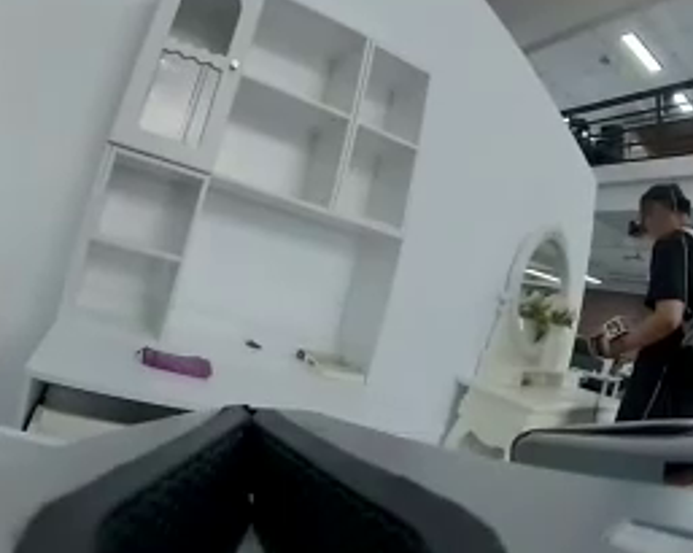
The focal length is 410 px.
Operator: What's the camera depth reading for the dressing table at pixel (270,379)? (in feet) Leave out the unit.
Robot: 3.5
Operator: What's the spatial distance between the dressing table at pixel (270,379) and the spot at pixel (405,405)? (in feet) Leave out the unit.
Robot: 3.0
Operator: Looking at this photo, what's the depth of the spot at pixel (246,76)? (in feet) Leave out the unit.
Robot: 3.5
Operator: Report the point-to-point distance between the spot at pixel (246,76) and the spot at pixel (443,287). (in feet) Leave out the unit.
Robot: 4.0
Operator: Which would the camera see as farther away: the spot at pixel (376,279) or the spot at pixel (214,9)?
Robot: spot at pixel (376,279)
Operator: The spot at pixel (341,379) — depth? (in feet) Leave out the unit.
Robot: 4.3
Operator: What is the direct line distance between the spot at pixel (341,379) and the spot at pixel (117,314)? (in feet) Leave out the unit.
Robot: 2.4
